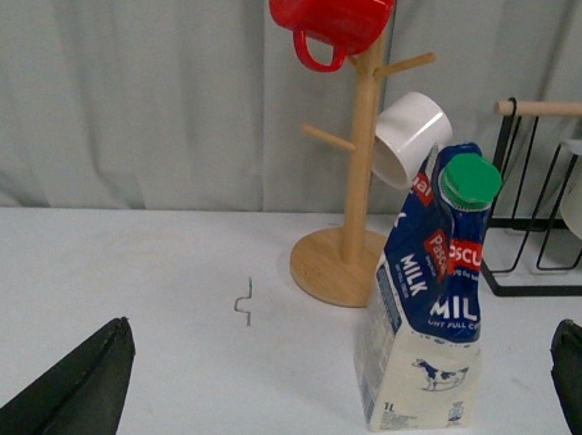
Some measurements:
### Relative to the spot at [120, 399], how far back does the spot at [97, 182] sit in mm? Reply in plain English.
Approximately 509 mm.

### What depth would a depth sensor at the camera report for the spot at [52, 272] in mm? Reply in plain English.
The spot at [52, 272] sits about 529 mm away.

### Compute the depth of the spot at [267, 222] in camera coordinates. Use mm. Reply in plain English.
621 mm.

### What's the range from the camera to the spot at [519, 243] in mm? Reply in plain English.
587 mm or so.

### Is the spot at [556, 141] farther from the camera than the spot at [476, 187]? (yes/no)
yes

### What is the distance between the spot at [556, 141] and the spot at [97, 182], measured point to point in mm? Reply in plain English.
519 mm

